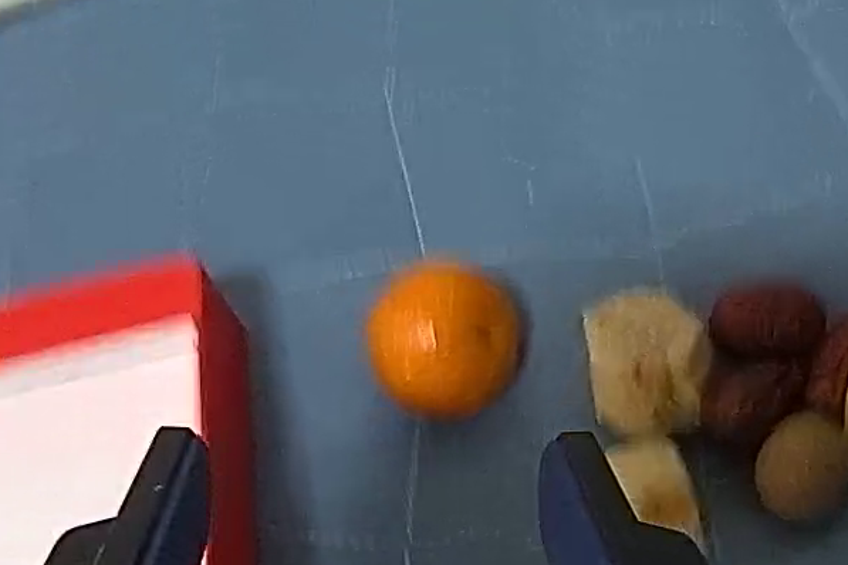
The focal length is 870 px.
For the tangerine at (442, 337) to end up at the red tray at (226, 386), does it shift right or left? left
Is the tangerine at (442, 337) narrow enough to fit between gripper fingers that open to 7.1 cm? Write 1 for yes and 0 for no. 1
